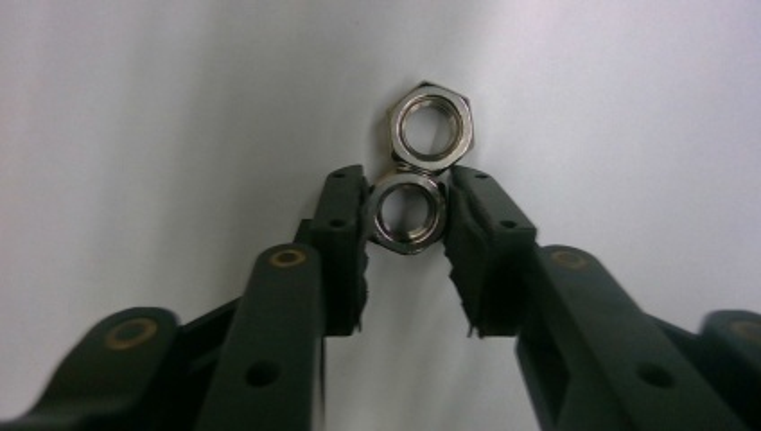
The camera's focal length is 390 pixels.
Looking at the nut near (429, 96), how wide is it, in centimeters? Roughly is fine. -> Close to 2 cm.
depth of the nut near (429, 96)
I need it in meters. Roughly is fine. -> About 0.10 m from the camera.
